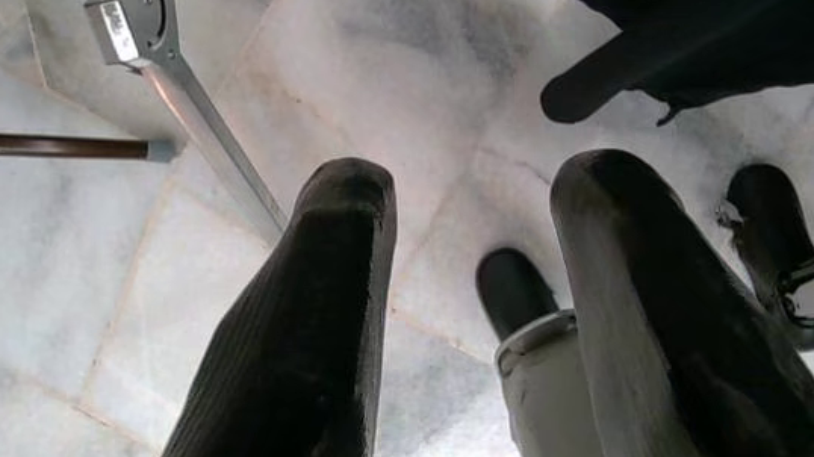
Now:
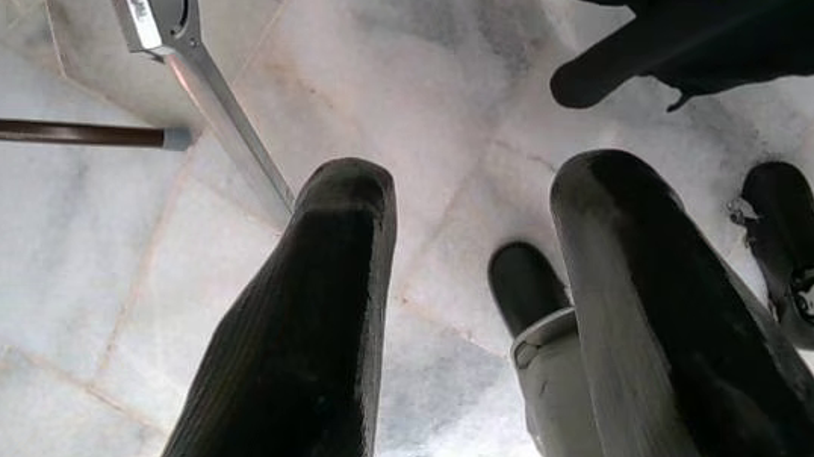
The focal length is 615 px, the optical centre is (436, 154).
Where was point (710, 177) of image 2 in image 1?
[696, 181]
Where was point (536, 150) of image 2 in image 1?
[522, 156]
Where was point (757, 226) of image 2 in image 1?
[743, 228]
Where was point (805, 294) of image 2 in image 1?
[791, 295]
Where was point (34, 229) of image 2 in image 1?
[16, 244]
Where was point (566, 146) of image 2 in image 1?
[553, 151]
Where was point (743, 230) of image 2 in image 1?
[729, 233]
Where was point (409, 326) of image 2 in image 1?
[397, 335]
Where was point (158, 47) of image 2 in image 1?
[134, 59]
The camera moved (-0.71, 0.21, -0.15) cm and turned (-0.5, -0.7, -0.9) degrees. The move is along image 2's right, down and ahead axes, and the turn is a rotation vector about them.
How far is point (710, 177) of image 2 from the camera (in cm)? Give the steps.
In image 1: (696, 181)
Lens distortion: small
Without the rotation = (696, 181) rotated by (0.5, 0.7, 0.9) degrees = (704, 180)
Disparity in x = 704 − 710 = -6 px, too small to triangulate
Depth ≈ 64.5 cm
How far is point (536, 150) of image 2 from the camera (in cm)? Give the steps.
In image 1: (522, 156)
Lens distortion: small
Without the rotation = (522, 156) rotated by (0.5, 0.7, 0.9) degrees = (530, 152)
Disparity in x = 530 − 536 = -6 px, too small to triangulate
Depth ≈ 65.0 cm
